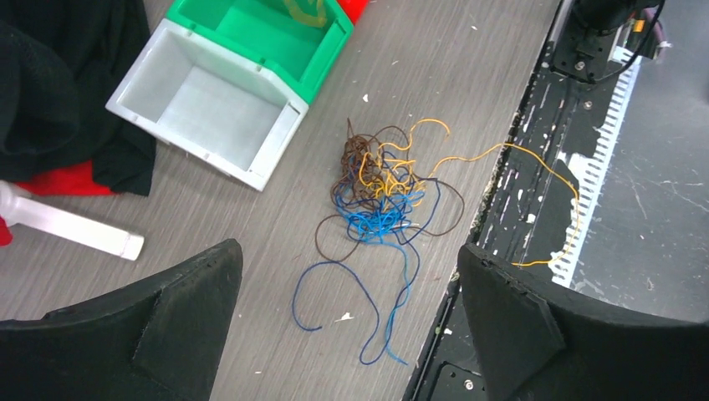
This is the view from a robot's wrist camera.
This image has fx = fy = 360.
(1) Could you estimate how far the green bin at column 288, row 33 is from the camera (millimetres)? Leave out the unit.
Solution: 484
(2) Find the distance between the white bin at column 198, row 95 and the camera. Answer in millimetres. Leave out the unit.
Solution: 468
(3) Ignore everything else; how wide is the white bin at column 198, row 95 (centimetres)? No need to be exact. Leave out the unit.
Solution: 12
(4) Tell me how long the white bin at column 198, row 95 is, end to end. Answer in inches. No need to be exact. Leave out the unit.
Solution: 7
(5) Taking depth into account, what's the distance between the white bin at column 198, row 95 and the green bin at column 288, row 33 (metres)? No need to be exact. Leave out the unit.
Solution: 0.15
